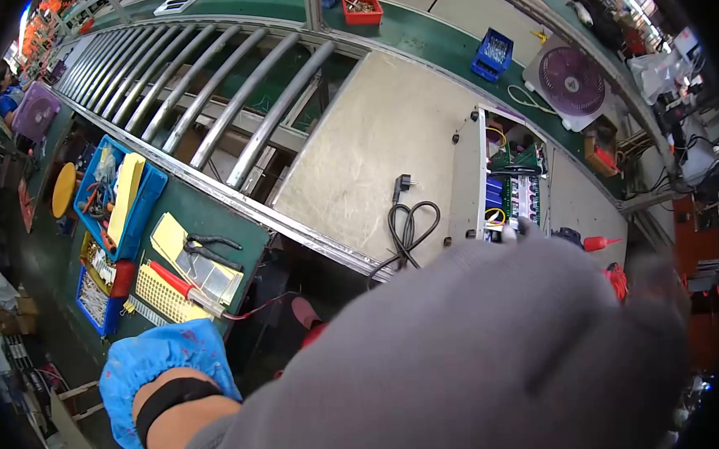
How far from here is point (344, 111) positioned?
63.4 cm

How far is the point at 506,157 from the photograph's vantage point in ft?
1.688

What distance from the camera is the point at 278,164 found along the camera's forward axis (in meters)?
0.899

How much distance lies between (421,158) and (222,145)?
1107mm

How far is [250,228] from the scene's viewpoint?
0.554 meters

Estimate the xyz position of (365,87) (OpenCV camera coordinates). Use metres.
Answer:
(0.019, -0.383, 0.647)

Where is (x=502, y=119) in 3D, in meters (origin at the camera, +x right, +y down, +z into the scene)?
(0.371, -0.270, 0.550)

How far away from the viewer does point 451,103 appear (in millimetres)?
680

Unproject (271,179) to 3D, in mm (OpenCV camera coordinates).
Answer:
(-319, -166, 886)

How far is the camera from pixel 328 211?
0.595m

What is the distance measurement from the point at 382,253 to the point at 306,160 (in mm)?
296

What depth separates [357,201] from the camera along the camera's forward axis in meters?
0.603

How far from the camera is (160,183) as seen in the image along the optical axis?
0.537 m

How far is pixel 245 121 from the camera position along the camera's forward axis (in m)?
0.888
